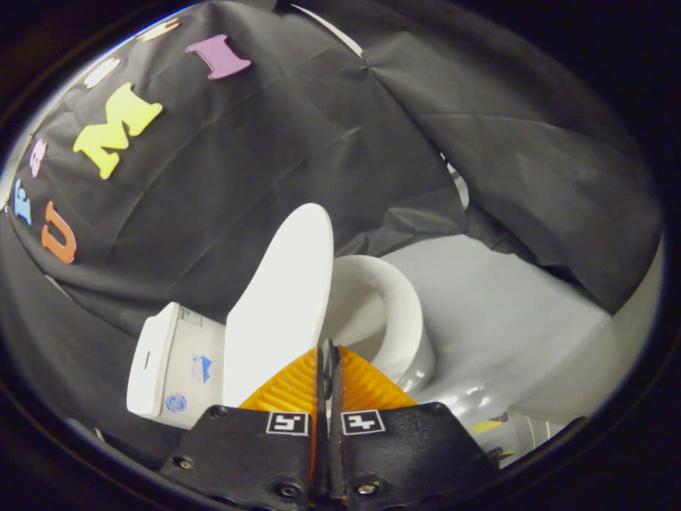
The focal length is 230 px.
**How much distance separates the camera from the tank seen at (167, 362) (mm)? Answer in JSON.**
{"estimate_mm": 320}

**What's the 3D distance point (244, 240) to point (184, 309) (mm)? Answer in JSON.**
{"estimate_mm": 474}

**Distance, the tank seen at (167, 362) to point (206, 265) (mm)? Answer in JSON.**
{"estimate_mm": 671}

